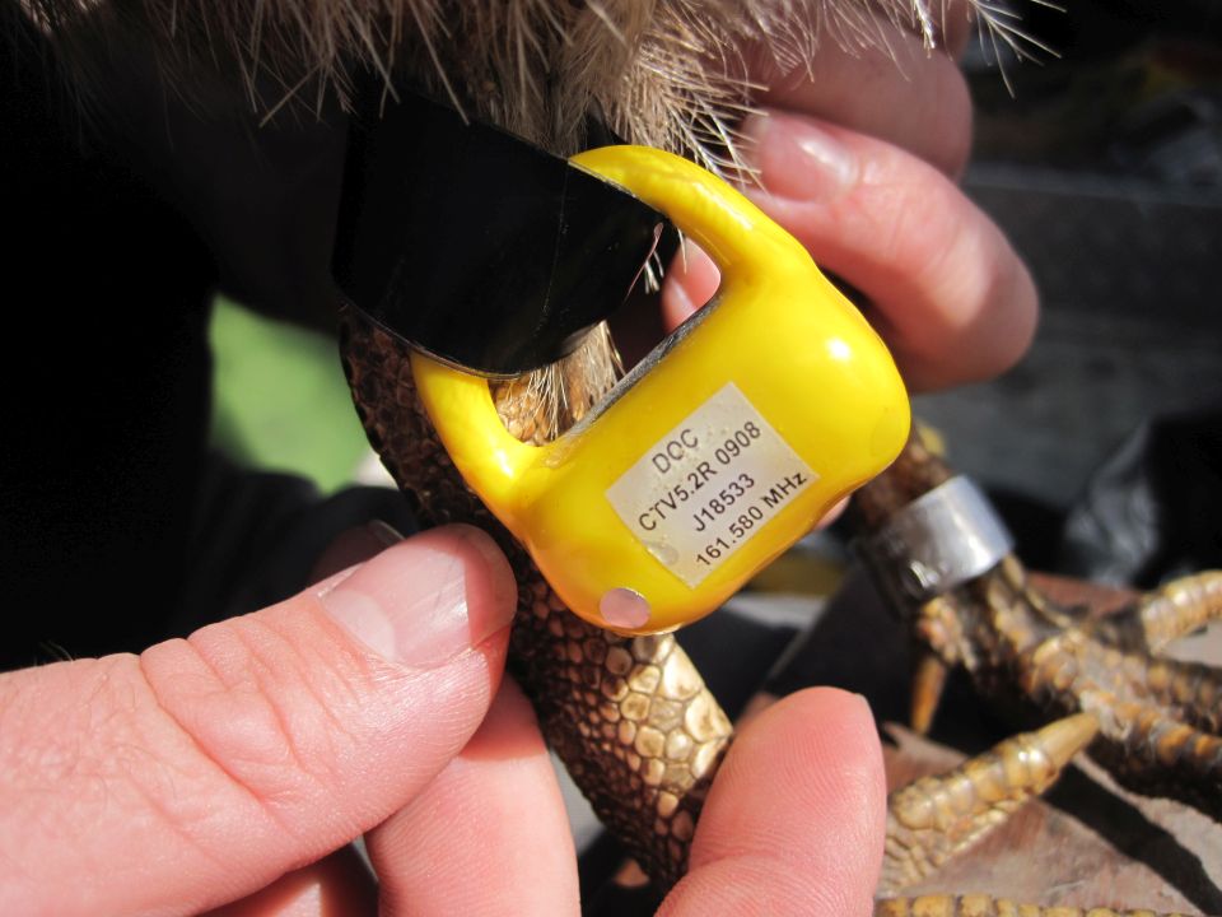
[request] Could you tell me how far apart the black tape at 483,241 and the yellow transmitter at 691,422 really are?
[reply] Best guess: 2.6 centimetres.
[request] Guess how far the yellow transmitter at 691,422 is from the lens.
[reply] About 14.1 centimetres.
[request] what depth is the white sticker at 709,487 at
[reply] I'd say 14.1 centimetres.
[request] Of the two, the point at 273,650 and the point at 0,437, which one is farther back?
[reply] The point at 0,437 is the more distant one.
